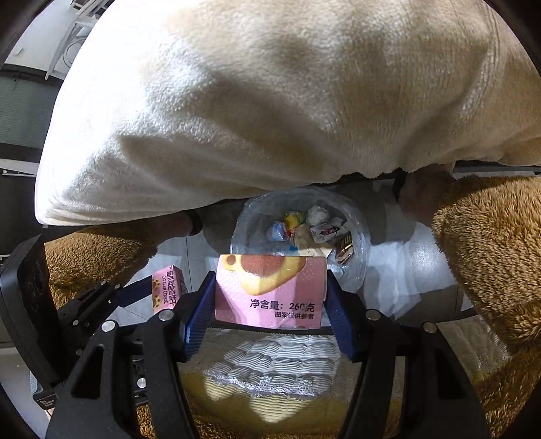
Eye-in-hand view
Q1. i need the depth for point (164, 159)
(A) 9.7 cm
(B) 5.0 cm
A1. A

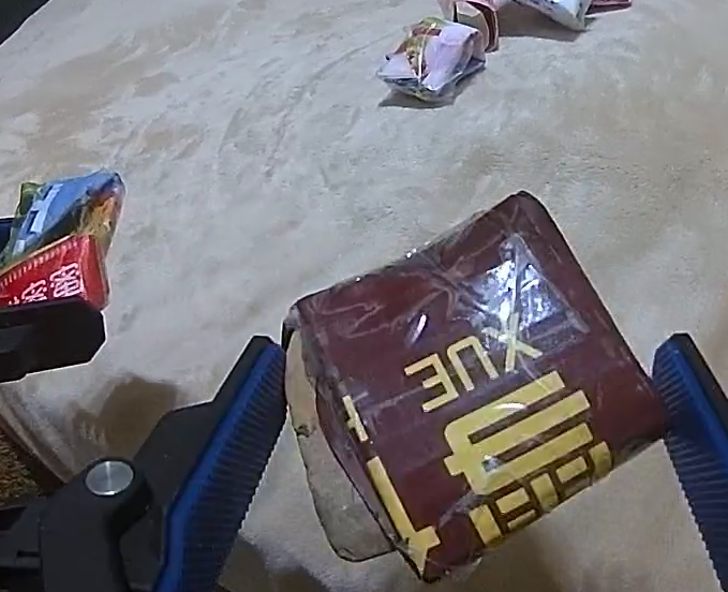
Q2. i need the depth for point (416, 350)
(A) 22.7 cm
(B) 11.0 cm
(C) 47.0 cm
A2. B

